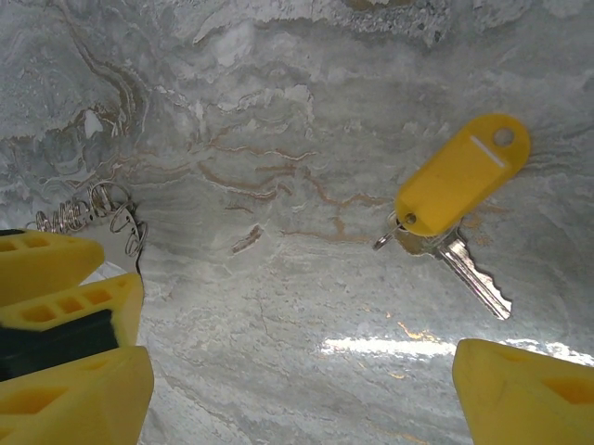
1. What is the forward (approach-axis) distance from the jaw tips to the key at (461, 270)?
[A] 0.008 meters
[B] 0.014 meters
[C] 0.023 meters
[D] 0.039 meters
D
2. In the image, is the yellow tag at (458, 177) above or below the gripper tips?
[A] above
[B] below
A
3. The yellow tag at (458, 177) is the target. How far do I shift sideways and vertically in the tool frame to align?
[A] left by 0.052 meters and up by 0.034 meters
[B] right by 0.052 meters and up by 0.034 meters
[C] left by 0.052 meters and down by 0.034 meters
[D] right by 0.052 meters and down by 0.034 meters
B
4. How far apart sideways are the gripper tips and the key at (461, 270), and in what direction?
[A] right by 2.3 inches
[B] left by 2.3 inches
A
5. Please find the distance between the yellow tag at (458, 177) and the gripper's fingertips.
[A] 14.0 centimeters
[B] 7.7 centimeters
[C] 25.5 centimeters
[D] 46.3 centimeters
B
